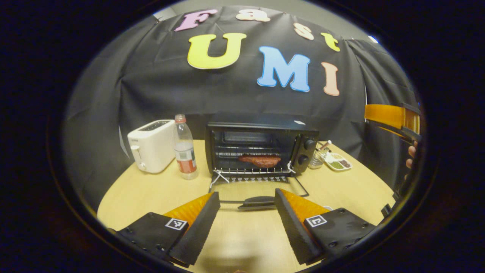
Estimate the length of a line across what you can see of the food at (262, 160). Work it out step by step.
Physical span ≈ 13.1 cm
Edge pixels: (240, 160), (279, 161)
Span in the image = √((279 - 240)² + (161 - 160)²) = 39 px
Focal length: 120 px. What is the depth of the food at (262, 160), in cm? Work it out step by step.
Distance = focal length × physical span / span in the image = 120 × 13.1 / 39 = 40.3 cm
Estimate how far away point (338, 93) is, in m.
0.668
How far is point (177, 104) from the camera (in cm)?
61.1
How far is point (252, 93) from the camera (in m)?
0.642
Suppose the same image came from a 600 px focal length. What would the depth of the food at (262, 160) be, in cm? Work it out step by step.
Distance = focal length × physical span / span in the image = 600 × 13.1 / 39 = 201.5 cm
